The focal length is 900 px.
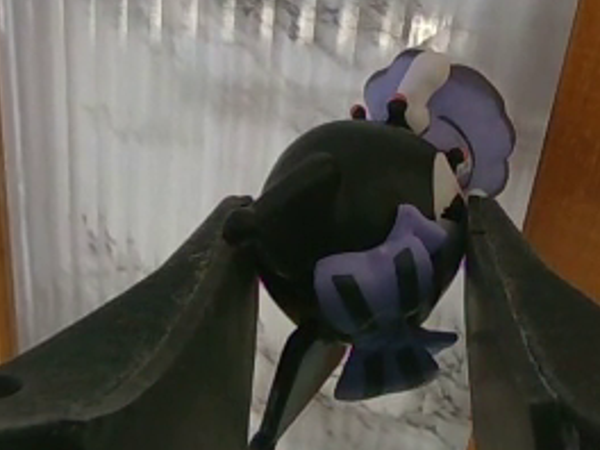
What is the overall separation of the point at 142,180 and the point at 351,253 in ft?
0.428

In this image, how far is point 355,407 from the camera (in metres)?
0.252

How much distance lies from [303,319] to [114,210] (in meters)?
0.137

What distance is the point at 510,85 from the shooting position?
0.180 meters

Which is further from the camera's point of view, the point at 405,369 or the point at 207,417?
the point at 405,369

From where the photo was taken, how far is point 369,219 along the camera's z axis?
0.135 meters

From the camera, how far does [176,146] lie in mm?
240

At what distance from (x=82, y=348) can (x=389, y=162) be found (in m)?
0.062

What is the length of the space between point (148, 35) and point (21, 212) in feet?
0.265

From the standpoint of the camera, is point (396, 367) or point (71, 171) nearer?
point (396, 367)

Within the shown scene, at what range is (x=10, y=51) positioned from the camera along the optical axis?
24.9 centimetres

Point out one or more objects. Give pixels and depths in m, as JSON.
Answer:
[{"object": "purple-and-white toy", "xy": [453, 110], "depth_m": 0.161}]

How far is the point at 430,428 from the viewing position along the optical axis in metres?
0.240

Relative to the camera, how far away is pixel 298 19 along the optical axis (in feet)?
0.657

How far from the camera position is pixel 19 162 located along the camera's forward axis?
0.881ft

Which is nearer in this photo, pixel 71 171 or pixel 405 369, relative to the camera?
pixel 405 369

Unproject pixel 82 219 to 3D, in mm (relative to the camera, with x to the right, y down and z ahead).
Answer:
(-63, -2, 273)

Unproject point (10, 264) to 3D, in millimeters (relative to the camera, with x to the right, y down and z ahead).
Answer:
(-85, 11, 278)
